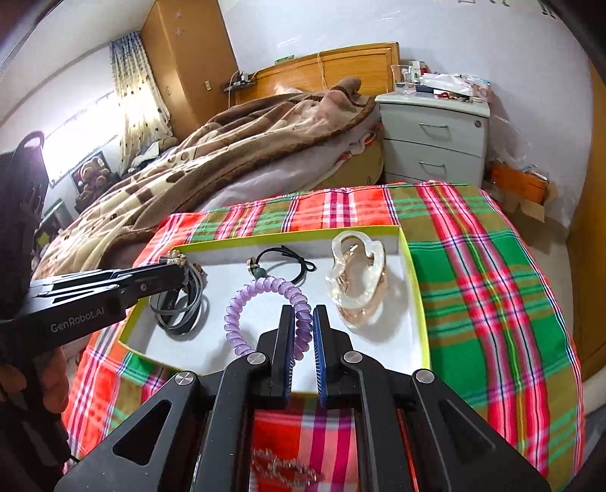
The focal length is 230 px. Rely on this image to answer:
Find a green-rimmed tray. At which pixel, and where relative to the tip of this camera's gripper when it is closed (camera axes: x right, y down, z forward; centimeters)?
(414, 295), offset (8.4, -0.5, 2.9)

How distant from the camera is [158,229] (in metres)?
0.401

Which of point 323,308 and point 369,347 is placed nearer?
point 323,308

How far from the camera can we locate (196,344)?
194mm

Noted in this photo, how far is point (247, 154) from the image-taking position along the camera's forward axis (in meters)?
0.562

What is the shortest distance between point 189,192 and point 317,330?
52.5cm

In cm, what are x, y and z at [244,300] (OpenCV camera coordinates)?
(-3.4, 2.8, 13.5)

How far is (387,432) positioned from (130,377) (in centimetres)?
25.8

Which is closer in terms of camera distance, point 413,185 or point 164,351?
point 164,351

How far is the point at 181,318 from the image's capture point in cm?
22.2

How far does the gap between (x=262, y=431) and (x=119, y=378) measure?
0.584ft

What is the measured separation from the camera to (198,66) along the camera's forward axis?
1304 millimetres

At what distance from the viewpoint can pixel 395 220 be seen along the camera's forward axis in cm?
25.8

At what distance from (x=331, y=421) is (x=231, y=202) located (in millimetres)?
486

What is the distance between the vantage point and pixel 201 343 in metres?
0.195

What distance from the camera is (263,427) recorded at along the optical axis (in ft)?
0.434

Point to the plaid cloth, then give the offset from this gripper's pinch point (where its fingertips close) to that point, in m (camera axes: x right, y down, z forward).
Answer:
(492,303), offset (0.167, 0.007, 0.021)

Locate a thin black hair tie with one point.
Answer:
(282, 261)

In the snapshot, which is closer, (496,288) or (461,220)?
(496,288)

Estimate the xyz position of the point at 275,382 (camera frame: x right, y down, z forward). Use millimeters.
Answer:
(-8, 40, 65)

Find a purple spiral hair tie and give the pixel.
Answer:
[265,299]
